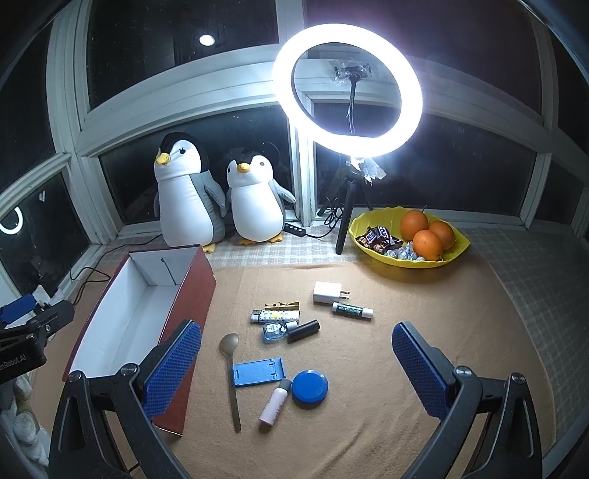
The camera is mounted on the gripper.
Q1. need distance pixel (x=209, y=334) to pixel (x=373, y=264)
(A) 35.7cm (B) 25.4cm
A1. (A)

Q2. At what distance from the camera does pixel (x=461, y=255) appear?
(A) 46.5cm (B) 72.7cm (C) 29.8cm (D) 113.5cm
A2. (A)

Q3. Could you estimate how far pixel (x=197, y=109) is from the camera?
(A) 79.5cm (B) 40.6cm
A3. (B)

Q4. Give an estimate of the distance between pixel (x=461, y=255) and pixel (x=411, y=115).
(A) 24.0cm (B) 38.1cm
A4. (B)

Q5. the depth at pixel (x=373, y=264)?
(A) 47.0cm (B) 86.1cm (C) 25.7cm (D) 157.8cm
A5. (A)

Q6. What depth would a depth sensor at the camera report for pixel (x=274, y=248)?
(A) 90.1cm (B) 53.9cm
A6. (B)

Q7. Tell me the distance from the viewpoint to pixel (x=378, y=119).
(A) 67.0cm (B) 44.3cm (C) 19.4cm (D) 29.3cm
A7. (B)

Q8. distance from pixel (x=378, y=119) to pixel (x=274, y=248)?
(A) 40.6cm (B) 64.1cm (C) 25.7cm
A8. (A)

